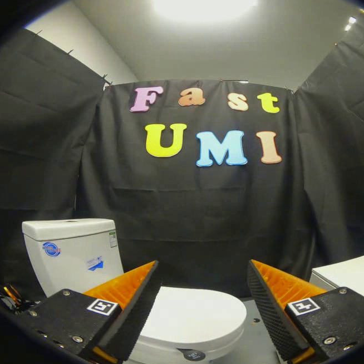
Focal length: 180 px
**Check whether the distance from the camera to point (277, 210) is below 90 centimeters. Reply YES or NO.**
NO

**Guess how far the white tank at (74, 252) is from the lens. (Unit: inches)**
~16.8 inches

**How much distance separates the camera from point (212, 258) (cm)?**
~115.2 centimeters

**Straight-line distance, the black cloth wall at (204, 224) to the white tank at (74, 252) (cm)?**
~94.3 centimeters

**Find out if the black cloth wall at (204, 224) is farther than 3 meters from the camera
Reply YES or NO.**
NO

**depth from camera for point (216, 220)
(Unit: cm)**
~122.9 centimeters

